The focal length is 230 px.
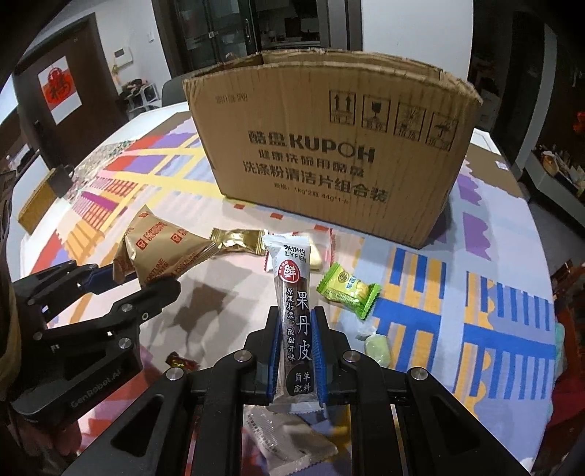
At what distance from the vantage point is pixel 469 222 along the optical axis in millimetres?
208

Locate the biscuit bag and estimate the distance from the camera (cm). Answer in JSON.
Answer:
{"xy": [153, 252], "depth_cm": 12.1}

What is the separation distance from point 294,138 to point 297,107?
0.027m

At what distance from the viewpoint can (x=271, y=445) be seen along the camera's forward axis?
0.316 feet

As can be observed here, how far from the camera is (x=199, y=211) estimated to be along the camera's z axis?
0.256 meters

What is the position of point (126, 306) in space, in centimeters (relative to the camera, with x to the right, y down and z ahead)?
(-9.3, 3.0, 9.6)

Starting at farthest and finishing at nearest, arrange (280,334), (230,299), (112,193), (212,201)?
(112,193)
(212,201)
(230,299)
(280,334)

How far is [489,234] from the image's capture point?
196mm

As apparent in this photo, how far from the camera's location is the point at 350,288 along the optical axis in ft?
0.553

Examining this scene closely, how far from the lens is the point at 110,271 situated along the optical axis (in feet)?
0.401

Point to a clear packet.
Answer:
(289, 439)

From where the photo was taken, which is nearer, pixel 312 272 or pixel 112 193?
pixel 312 272

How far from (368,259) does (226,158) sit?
16.5 cm

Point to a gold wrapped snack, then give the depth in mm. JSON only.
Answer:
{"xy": [237, 241], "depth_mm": 210}

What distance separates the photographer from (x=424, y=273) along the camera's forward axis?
0.181 meters

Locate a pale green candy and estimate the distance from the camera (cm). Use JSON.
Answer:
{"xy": [377, 347], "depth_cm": 14.3}

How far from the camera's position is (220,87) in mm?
134

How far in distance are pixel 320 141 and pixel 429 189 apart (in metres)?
0.085

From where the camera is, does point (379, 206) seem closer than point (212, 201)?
Yes

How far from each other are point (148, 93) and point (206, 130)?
2206mm

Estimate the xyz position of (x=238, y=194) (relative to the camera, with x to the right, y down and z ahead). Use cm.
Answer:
(-6.5, -6.5, 24.4)

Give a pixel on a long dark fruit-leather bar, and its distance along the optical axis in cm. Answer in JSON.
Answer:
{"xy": [294, 311], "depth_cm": 10.2}
